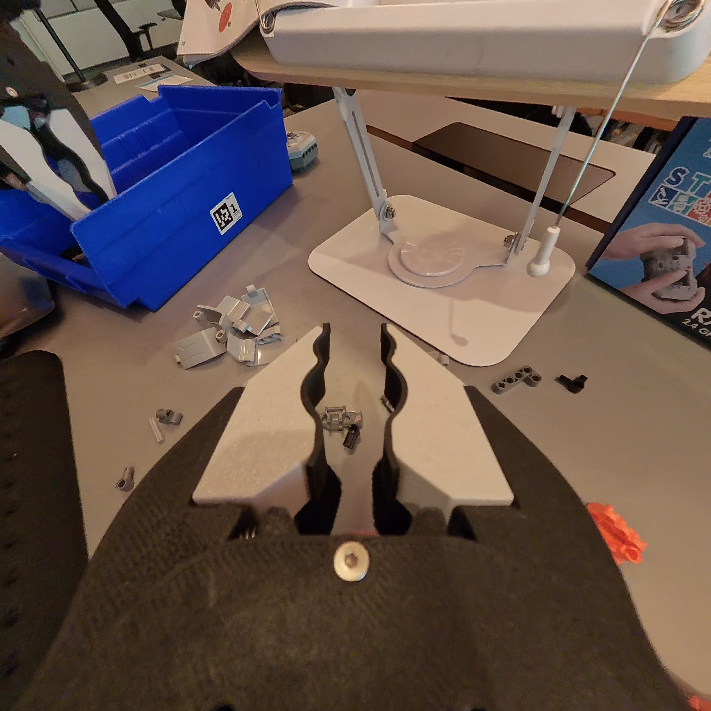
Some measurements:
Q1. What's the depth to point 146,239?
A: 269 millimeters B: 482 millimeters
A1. A: 269 millimeters

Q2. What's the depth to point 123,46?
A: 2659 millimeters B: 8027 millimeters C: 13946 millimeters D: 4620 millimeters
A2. D: 4620 millimeters

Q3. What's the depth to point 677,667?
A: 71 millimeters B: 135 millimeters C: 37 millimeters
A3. B: 135 millimeters

